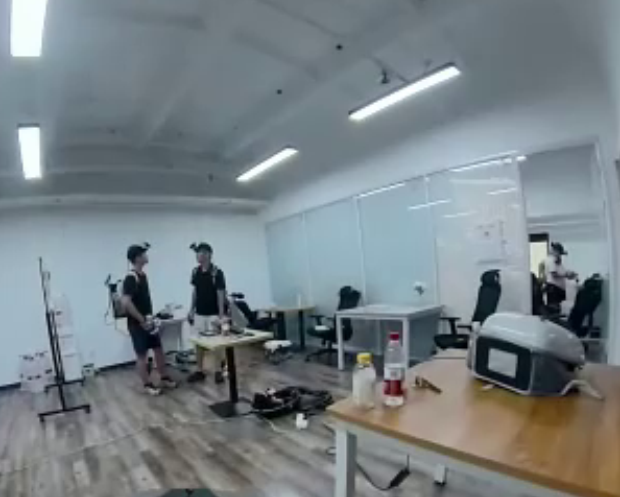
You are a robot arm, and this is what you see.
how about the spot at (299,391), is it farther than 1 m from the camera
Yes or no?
Yes
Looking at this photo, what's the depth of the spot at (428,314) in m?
3.84 m
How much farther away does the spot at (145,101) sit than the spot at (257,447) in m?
1.85 m
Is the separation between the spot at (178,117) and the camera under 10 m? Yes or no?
Yes
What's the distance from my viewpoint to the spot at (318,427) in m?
2.35 m
